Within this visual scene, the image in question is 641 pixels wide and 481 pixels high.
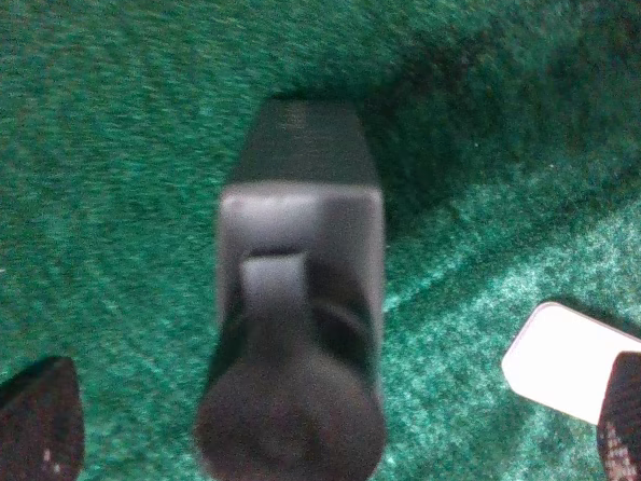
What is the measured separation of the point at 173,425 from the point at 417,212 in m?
0.132

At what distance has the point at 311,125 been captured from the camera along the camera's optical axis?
0.596 ft

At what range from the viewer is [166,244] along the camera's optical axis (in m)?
0.241

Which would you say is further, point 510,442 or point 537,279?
point 510,442

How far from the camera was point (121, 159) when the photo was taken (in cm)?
23.0

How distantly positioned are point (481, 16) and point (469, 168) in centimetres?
5.1

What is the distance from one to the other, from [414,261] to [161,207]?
9.5cm

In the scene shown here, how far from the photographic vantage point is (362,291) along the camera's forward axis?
0.130 metres

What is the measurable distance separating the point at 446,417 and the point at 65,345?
15.5 centimetres

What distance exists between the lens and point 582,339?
0.803ft

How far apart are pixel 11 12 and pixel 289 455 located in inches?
7.12

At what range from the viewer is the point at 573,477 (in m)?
0.284

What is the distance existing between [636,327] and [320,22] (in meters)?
0.168

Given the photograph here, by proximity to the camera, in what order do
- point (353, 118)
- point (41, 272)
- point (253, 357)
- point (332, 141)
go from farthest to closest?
point (41, 272)
point (353, 118)
point (332, 141)
point (253, 357)

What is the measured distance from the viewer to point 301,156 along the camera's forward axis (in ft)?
0.486

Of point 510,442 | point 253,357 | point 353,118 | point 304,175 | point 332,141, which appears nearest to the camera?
point 253,357

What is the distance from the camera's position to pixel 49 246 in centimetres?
24.0

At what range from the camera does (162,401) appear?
0.265 m

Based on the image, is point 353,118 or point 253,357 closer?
point 253,357

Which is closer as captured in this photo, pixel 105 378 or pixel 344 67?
pixel 344 67

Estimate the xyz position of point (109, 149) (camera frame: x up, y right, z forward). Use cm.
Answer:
(3.2, -7.3, 22.8)

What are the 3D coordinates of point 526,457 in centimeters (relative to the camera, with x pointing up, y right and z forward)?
(-9.2, 8.7, 28.0)

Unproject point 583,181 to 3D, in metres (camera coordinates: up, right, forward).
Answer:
(0.021, 0.094, 0.236)
